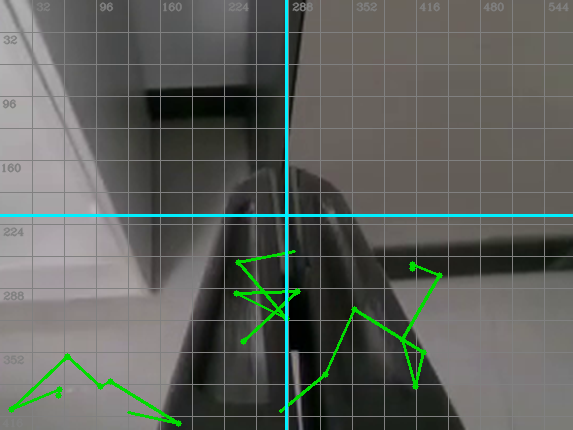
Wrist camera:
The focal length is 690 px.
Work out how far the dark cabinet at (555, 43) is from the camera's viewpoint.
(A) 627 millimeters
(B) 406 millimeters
A
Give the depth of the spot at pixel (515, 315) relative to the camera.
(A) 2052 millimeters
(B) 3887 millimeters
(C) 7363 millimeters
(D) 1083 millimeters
D
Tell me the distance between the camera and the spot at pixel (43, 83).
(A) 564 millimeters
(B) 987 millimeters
A
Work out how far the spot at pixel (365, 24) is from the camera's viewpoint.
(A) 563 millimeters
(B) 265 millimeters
A
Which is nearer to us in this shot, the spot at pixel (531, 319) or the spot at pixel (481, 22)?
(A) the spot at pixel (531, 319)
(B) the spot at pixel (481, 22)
B
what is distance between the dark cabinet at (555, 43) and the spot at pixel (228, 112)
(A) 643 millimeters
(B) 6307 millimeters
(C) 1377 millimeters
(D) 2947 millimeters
A
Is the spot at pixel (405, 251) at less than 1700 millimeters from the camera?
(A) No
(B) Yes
B
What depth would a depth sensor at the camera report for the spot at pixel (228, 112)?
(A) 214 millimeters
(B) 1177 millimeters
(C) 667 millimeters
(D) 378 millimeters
B
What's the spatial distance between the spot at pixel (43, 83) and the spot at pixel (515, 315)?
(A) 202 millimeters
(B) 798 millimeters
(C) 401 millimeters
B
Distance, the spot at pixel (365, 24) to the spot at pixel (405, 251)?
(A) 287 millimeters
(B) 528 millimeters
B
